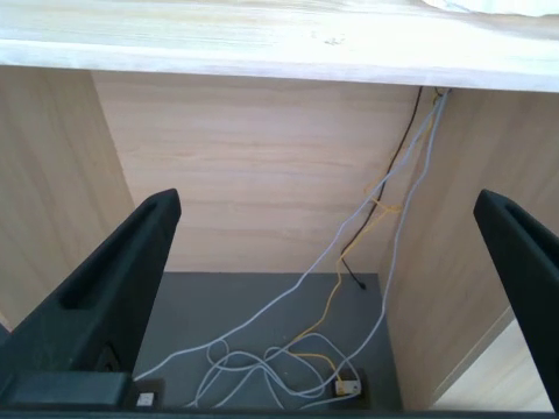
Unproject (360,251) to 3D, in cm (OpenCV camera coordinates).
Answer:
(25.6, 13.4, 123.6)

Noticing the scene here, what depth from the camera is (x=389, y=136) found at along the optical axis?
0.939 metres

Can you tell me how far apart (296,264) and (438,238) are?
0.538m

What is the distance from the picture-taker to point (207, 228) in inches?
46.36

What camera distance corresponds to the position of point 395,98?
2.848 ft

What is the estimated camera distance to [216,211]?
1.127 metres

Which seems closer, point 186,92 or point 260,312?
point 186,92

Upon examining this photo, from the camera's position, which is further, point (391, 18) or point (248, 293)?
point (248, 293)

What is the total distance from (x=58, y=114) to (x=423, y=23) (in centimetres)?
65.1

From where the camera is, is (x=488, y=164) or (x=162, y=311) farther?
(x=162, y=311)

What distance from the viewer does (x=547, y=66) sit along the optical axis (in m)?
0.293

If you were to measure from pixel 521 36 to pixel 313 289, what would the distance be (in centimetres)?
102.9

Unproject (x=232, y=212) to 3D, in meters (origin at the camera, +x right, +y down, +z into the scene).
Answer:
(-0.132, 0.009, 1.130)

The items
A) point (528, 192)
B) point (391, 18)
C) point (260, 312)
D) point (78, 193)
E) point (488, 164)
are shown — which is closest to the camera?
point (391, 18)

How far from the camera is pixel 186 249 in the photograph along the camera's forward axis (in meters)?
1.247

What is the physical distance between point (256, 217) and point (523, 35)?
869mm

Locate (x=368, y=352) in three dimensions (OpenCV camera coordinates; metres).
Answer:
(0.261, 0.418, 1.144)

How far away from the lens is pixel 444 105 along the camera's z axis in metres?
0.828

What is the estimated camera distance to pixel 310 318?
3.963ft

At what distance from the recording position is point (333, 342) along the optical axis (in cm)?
115.7

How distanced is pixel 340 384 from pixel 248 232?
50.0cm

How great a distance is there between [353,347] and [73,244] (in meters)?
0.790

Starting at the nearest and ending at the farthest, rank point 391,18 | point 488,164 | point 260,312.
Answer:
point 391,18, point 488,164, point 260,312
